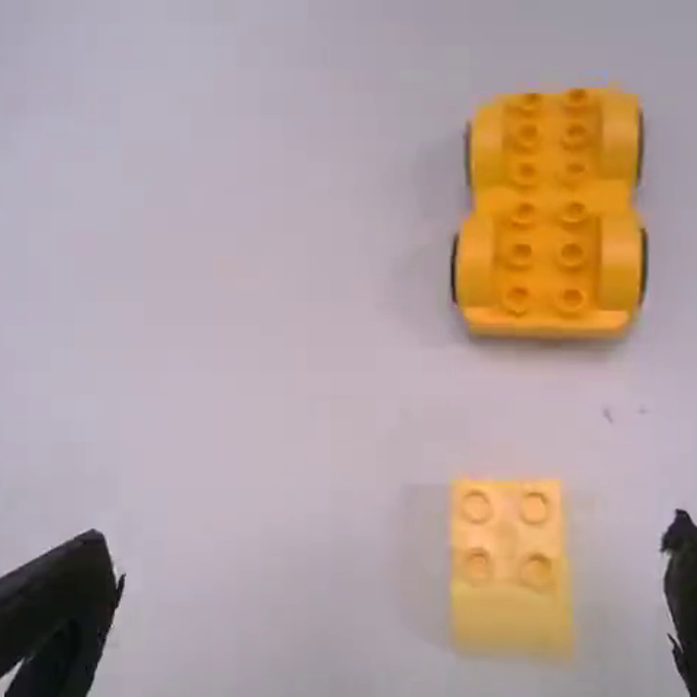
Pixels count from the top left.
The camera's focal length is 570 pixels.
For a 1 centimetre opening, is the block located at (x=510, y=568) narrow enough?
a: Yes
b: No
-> b
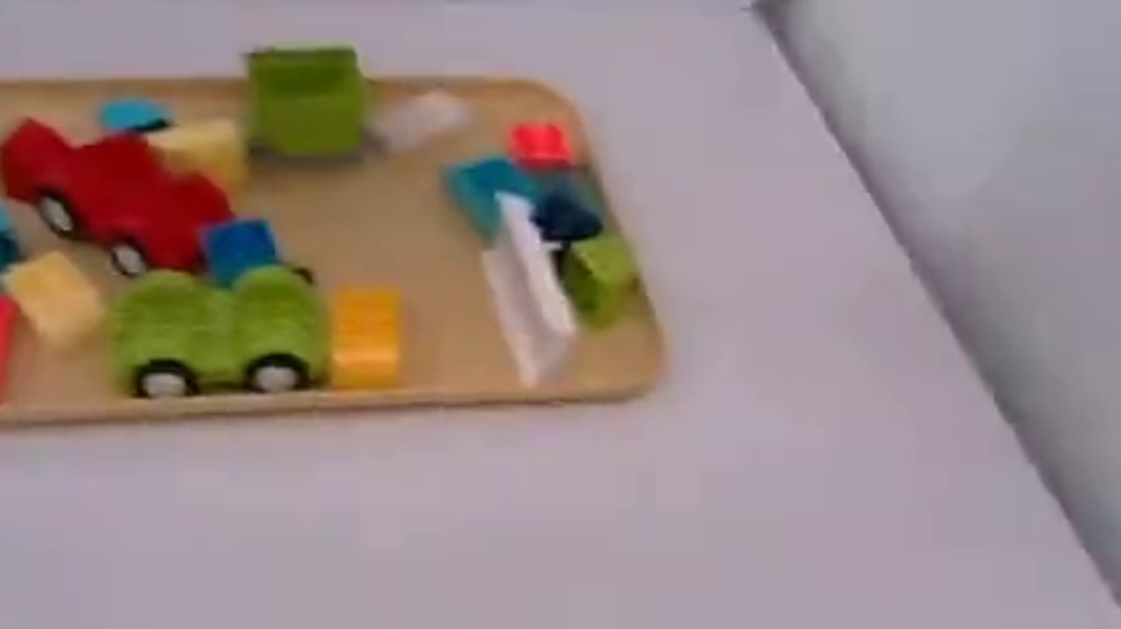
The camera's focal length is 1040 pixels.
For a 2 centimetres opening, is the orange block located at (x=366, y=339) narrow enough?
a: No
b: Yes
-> a
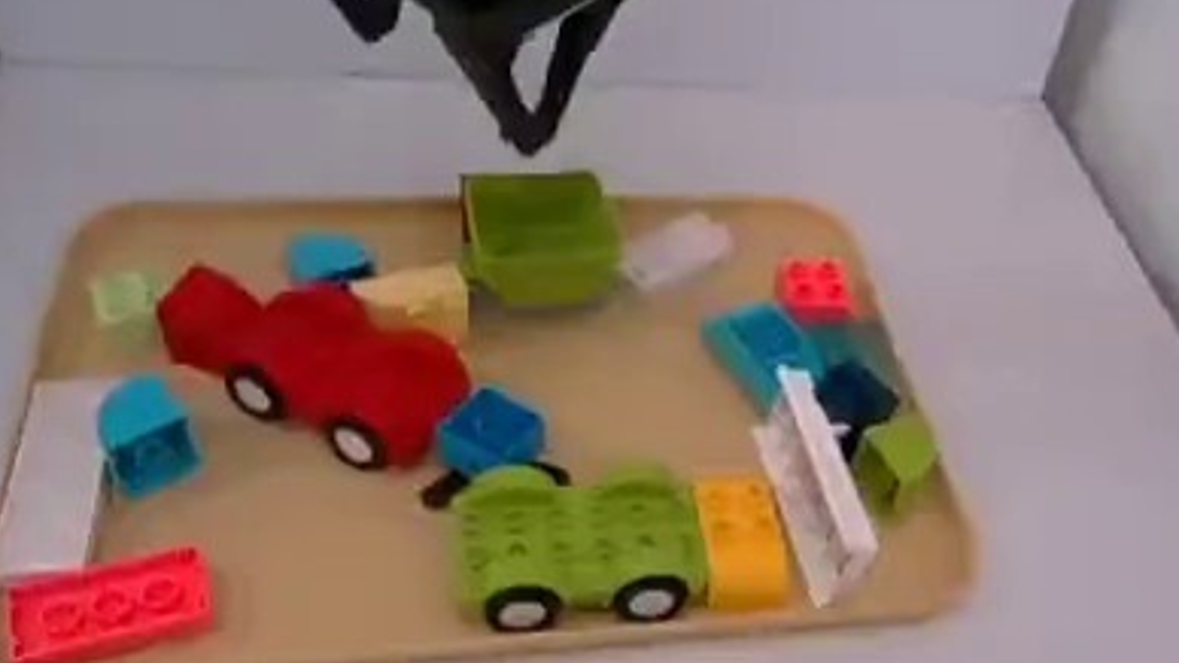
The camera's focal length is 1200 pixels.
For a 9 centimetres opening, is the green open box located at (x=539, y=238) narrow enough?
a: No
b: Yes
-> b
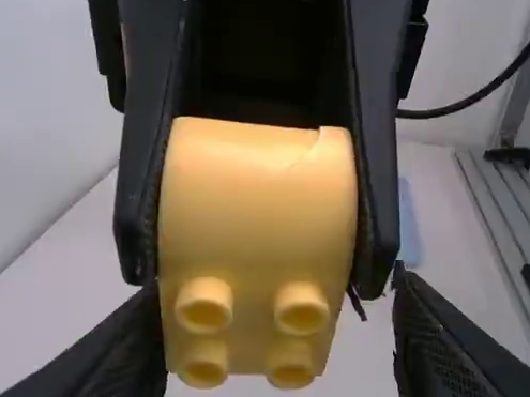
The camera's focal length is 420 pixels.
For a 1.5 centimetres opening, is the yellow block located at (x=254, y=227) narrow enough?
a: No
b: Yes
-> a
